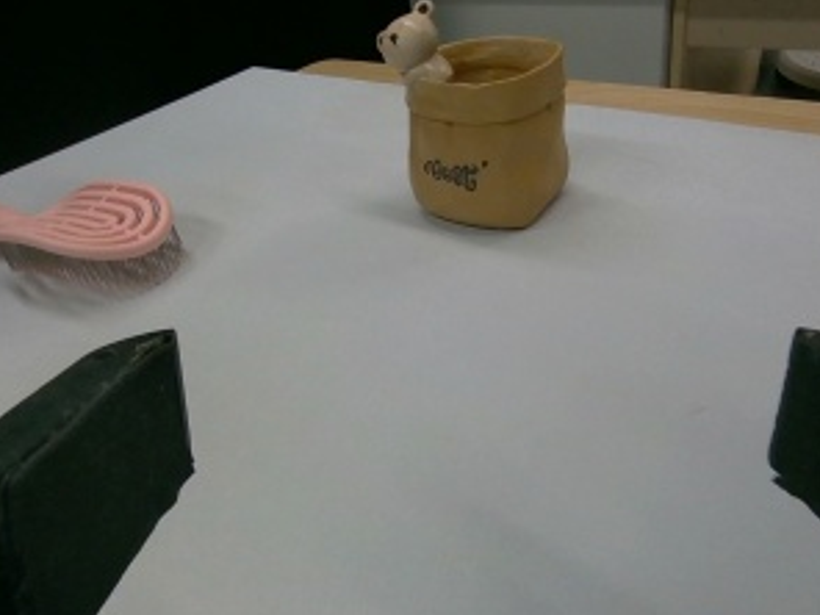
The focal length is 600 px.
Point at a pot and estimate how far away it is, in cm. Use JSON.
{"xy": [488, 128], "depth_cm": 27.6}
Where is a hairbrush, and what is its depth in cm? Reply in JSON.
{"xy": [87, 225], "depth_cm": 33.6}
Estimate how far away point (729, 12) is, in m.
1.267
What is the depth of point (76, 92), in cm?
121.2
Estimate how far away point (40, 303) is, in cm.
33.9
